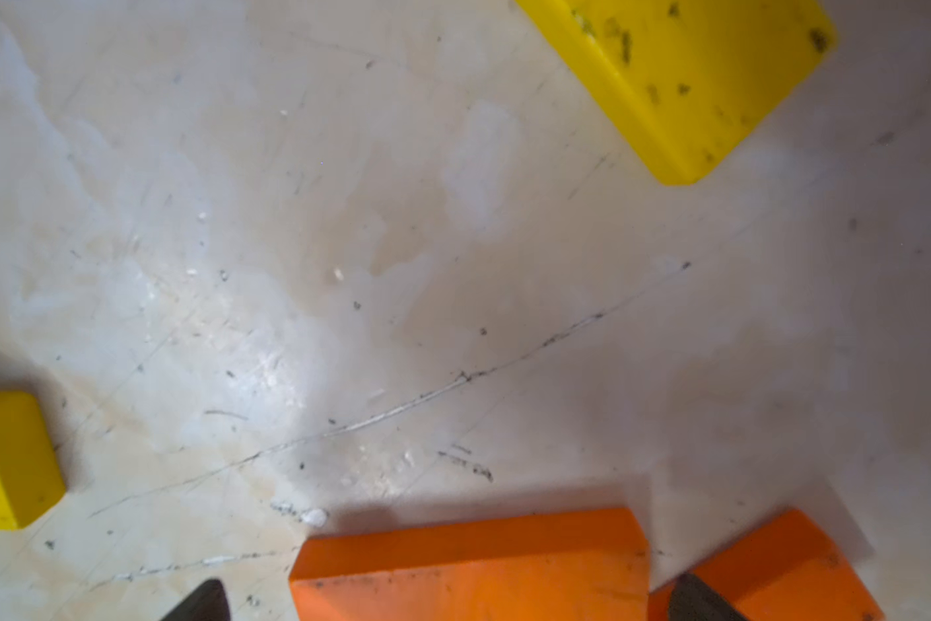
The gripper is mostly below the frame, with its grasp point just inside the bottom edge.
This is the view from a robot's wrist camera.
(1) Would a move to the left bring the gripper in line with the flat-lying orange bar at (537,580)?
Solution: No
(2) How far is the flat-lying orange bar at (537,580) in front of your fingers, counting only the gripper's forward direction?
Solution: 0.014 m
